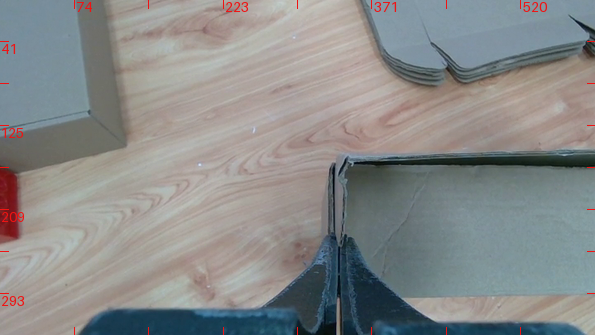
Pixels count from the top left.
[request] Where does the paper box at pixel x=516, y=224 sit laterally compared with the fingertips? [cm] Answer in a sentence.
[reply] Measured sideways from the fingers, the position of the paper box at pixel x=516, y=224 is 9.9 cm to the right.
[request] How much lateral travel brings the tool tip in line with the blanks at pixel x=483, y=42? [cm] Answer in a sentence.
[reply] The lateral move that lines the hand up with the blanks at pixel x=483, y=42 is 16.0 cm to the right.
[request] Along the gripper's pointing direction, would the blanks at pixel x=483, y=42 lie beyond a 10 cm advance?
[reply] yes
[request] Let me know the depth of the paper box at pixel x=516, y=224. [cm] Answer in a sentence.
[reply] The camera is separated from the paper box at pixel x=516, y=224 by 20.1 cm.
